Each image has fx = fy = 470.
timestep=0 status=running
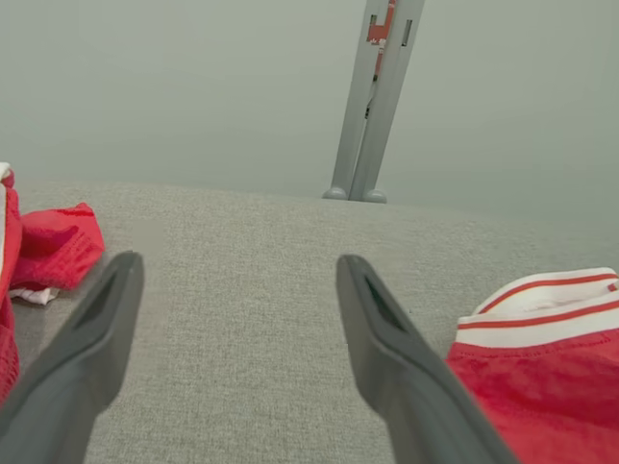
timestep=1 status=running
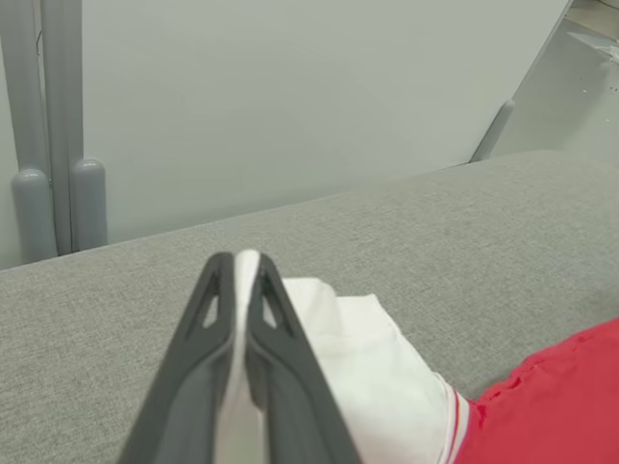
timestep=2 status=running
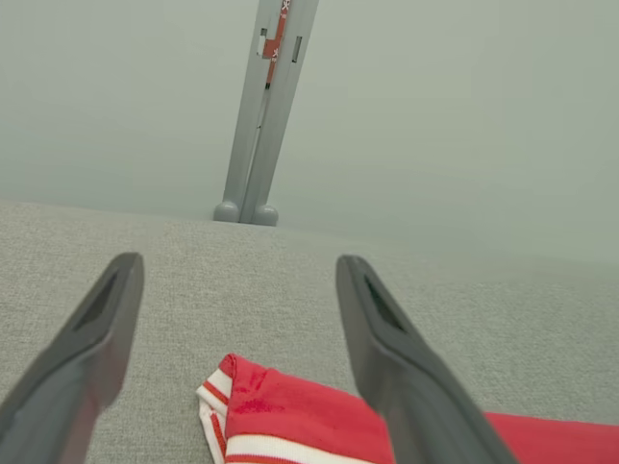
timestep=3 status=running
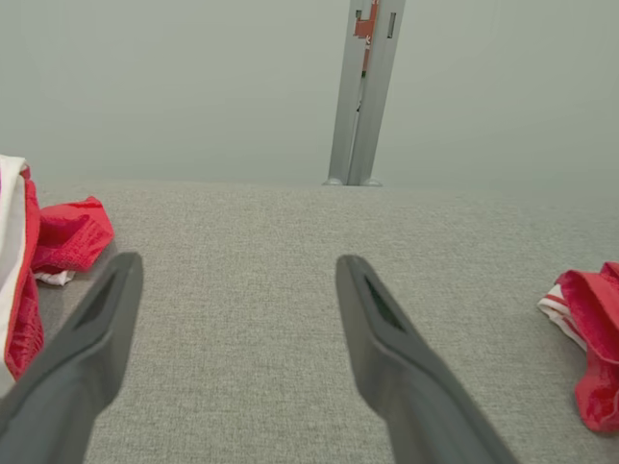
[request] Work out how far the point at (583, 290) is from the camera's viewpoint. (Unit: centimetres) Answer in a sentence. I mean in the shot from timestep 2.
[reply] Looking through the camera, the point at (583, 290) is about 48.6 cm away.
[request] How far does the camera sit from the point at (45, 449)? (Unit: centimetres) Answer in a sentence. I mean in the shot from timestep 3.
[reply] The range from the camera to the point at (45, 449) is 5.9 cm.
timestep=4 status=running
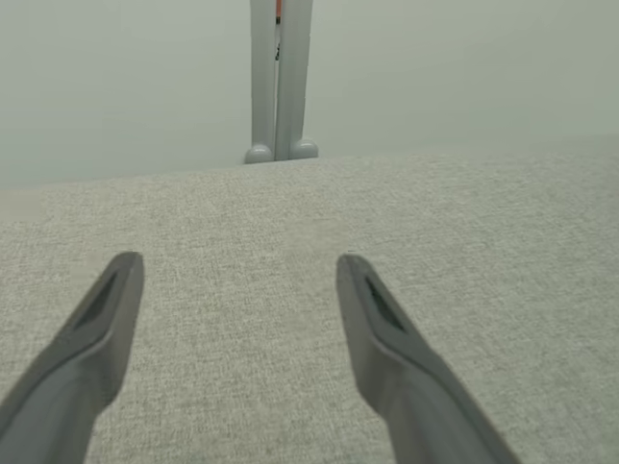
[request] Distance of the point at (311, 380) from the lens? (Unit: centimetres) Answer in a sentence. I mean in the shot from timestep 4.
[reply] Looking through the camera, the point at (311, 380) is about 16.8 cm away.
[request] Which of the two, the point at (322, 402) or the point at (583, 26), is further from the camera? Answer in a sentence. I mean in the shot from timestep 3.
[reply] Of the pair the point at (322, 402) and the point at (583, 26), the one farther out is the point at (583, 26).
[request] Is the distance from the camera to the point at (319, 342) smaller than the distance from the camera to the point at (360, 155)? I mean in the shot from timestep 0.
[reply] Yep.
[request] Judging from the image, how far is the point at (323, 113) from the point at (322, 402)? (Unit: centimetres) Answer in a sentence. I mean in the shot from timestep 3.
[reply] The segment joining the point at (323, 113) and the point at (322, 402) has a length of 59.2 cm.
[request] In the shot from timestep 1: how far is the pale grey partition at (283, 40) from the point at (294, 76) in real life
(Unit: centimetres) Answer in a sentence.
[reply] The direct distance between the point at (294, 76) and the pale grey partition at (283, 40) works out to 6.1 cm.
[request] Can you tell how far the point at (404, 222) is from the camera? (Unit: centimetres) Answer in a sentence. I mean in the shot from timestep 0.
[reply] The range from the camera to the point at (404, 222) is 43.0 cm.
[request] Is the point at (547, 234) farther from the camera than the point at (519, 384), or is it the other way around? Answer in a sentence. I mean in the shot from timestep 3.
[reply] Of the point at (547, 234) and the point at (519, 384), the one farther from the camera is the point at (547, 234).
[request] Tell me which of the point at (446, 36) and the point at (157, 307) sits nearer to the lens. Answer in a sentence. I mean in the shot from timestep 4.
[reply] Between the point at (446, 36) and the point at (157, 307), the one closer to the camera is the point at (157, 307).
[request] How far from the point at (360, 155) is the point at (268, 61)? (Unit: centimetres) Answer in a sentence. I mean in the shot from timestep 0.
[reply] The segment joining the point at (268, 61) and the point at (360, 155) has a length of 20.8 cm.
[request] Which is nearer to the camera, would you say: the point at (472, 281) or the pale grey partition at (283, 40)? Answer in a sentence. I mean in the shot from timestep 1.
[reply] Of the point at (472, 281) and the pale grey partition at (283, 40), the shallower in depth is the point at (472, 281).
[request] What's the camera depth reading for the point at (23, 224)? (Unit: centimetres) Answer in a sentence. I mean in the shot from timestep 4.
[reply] The distance from the camera to the point at (23, 224) is 24.1 cm.
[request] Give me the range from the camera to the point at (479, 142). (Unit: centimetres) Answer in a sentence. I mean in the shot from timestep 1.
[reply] From the look of it, the point at (479, 142) is 114.9 cm from the camera.
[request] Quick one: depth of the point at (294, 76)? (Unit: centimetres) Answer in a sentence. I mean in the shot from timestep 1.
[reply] Looking through the camera, the point at (294, 76) is about 65.2 cm away.
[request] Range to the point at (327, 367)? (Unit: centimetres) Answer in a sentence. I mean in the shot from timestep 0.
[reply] The point at (327, 367) appears at a camera distance of 25.6 cm.
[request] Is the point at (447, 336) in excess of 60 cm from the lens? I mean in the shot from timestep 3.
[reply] Nope.
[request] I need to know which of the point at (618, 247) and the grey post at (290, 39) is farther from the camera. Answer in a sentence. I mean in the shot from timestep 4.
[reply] Looking at the point at (618, 247) and the grey post at (290, 39), the one further back is the grey post at (290, 39).
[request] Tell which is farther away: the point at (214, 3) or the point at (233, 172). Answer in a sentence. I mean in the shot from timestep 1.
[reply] Of the point at (214, 3) and the point at (233, 172), the more remote from the camera is the point at (233, 172).
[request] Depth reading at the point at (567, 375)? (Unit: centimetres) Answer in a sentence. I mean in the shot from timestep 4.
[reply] Seen from the camera, the point at (567, 375) lies at a depth of 18.1 cm.
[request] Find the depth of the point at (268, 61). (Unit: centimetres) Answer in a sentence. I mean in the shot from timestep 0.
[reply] From where the picture was taken, the point at (268, 61) is about 67.7 cm away.
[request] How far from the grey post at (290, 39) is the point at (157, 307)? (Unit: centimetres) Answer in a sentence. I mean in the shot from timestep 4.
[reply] The Euclidean distance from the point at (157, 307) to the grey post at (290, 39) measures 48.4 cm.
